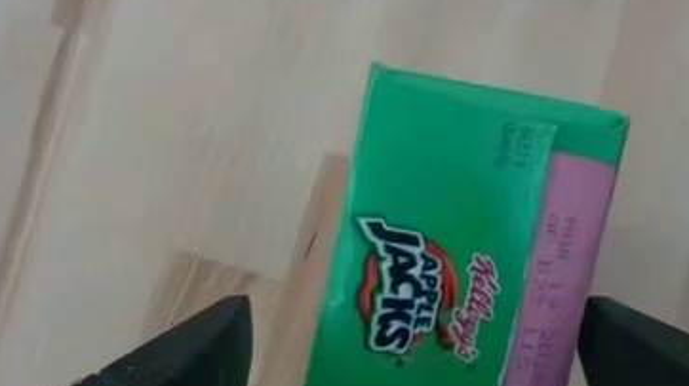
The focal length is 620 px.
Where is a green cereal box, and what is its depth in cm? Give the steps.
Location: (484, 162)
Edges: (330, 281), (576, 336)
Size in pixels = √((576 − 330)² + (336 − 281)²) = 252 px
Actual size ≈ 4.0 cm
Depth = focal length × actual size / size in pixels = 620 × 4.0 / 252 = 9.8 cm
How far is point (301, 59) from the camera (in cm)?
21.9
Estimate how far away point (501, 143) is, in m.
0.096
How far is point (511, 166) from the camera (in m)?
0.096
